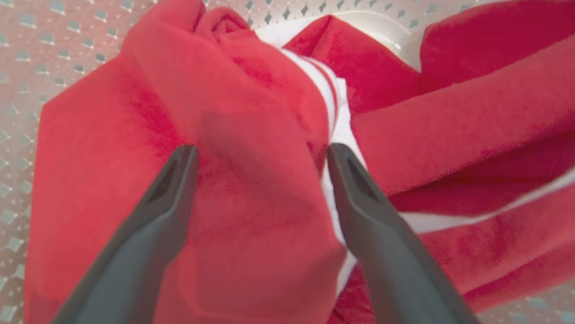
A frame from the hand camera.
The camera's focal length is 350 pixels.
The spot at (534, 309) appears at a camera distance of 16.7 cm.
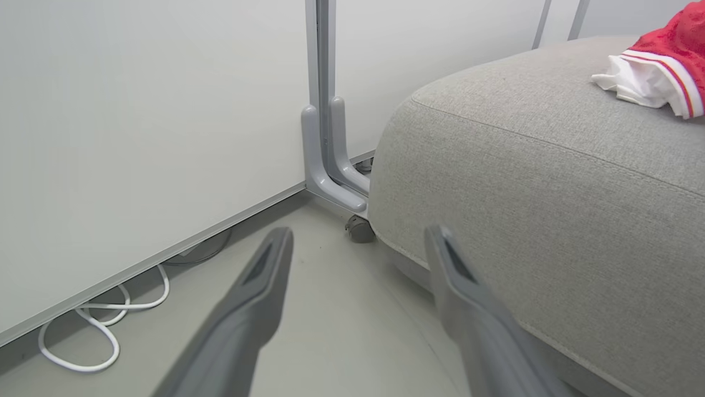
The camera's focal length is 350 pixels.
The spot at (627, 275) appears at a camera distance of 30.6 cm.
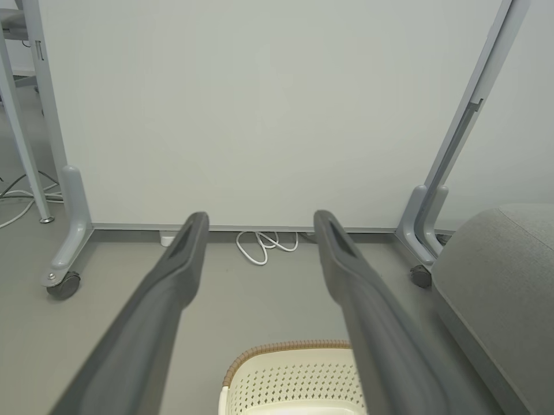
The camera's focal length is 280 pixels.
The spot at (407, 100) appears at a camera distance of 70.4 cm.
